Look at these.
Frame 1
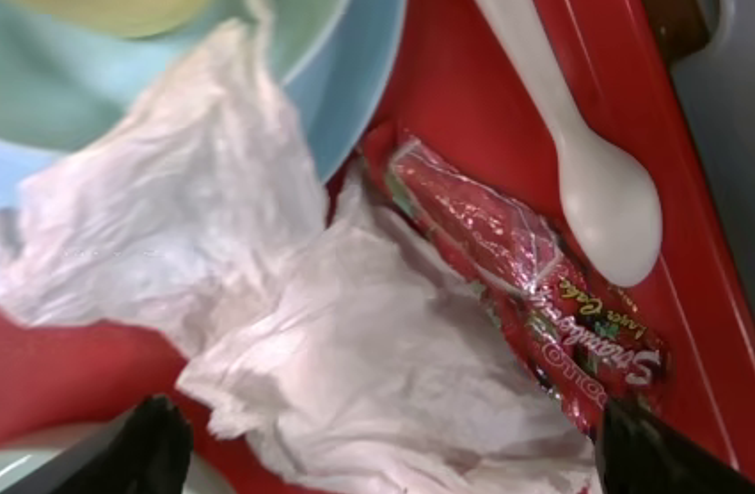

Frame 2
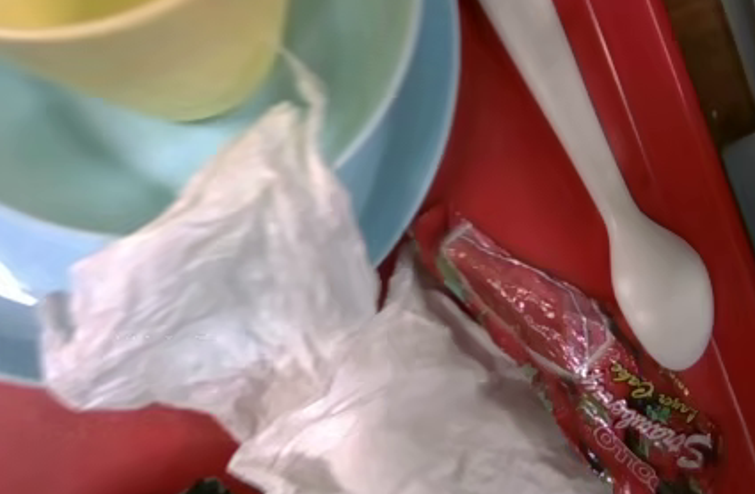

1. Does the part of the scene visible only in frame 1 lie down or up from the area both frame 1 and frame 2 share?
down
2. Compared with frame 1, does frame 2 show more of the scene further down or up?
up
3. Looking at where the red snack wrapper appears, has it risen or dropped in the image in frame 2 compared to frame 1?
dropped
